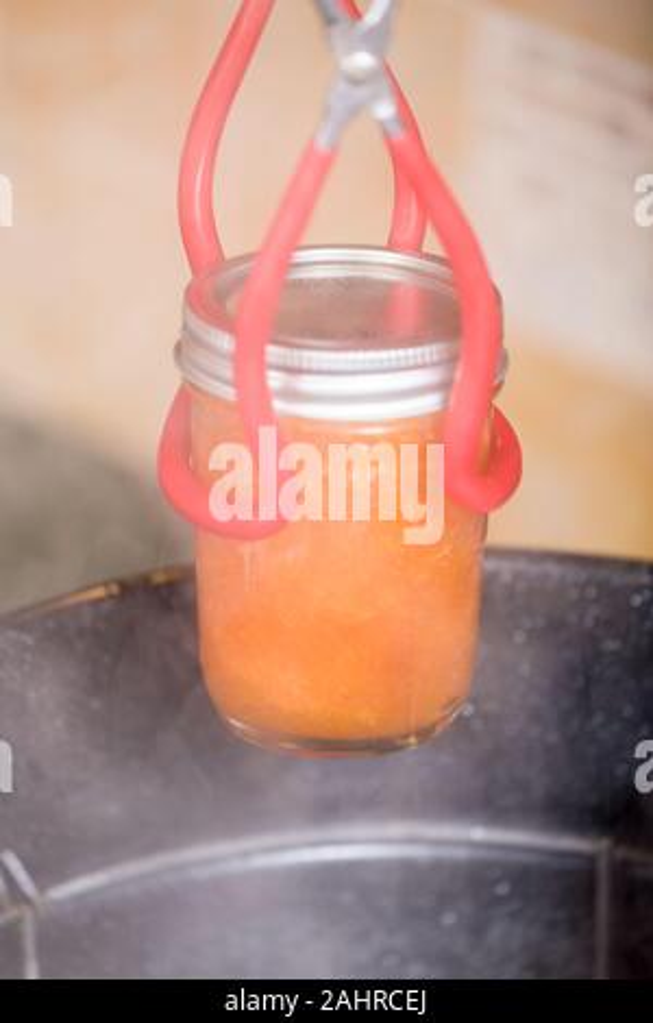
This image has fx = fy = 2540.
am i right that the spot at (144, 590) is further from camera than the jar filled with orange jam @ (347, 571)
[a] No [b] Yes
b
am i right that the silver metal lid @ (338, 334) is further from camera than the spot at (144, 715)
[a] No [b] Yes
a
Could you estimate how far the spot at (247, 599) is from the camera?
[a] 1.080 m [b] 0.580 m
b
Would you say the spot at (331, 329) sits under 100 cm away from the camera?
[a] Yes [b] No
a
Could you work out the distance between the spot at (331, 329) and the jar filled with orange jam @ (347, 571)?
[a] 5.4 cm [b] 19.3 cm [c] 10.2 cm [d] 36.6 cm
a
